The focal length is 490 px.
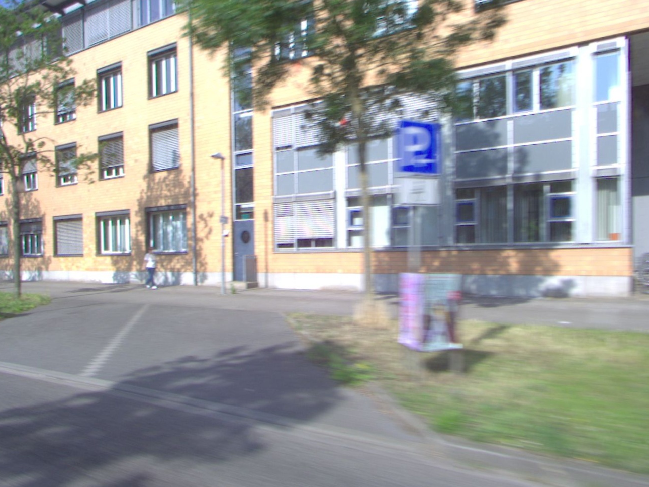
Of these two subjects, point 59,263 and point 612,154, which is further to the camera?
point 59,263

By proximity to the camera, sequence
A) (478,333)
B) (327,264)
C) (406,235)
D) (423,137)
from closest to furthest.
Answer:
(423,137) < (478,333) < (406,235) < (327,264)

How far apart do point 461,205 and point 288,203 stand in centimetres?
637

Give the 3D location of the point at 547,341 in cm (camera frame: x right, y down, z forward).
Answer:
(352, 150, 776)

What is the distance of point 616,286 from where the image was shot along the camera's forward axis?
497 inches

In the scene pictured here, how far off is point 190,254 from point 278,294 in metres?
6.50

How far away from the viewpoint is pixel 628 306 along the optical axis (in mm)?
11508

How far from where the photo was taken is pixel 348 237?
55.7ft

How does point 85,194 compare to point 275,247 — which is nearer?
point 275,247

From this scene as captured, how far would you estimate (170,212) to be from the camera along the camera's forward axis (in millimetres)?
22093

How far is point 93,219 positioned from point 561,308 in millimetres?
21663

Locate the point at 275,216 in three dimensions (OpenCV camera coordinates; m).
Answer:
(-1.83, -0.98, 18.53)

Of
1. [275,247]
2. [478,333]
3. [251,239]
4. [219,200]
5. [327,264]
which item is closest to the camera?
[478,333]

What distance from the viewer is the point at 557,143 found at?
1354 cm

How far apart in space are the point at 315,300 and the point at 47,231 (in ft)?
63.9

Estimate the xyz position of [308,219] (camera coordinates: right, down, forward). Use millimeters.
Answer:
(-555, -839, 17730)

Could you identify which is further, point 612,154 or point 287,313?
point 612,154

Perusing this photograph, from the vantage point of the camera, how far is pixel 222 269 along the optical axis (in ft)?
65.5

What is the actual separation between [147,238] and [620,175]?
61.0 feet

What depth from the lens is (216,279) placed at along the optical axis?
2009 cm

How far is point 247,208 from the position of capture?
19818 millimetres

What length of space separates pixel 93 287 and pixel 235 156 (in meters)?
8.40

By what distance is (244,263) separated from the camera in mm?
18355
